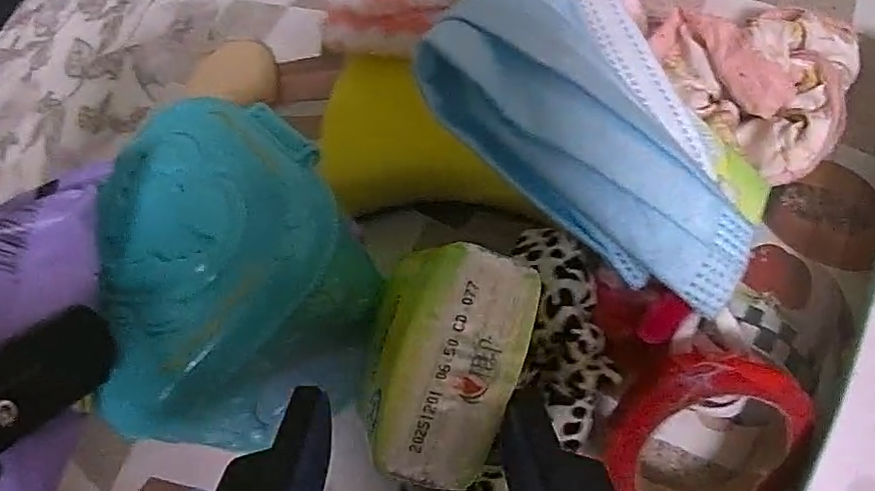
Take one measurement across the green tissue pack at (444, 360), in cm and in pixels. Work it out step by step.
Physical size ≈ 4.9 cm
Edges: (411, 486), (476, 246)
Size in pixels = √((476 − 411)² + (486 − 246)²) = 249 px
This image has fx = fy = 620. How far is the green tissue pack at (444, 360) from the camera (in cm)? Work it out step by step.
Distance from the camera = focal length × physical size ÷ size in pixels = 620 × 4.9 ÷ 249 = 12.2 cm
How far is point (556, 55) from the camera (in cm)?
12.5
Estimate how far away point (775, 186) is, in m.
0.186
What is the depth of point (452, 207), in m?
0.225
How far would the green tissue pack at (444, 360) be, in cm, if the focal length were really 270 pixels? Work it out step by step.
Distance from the camera = focal length × physical size ÷ size in pixels = 270 × 4.9 ÷ 249 = 5.3 cm
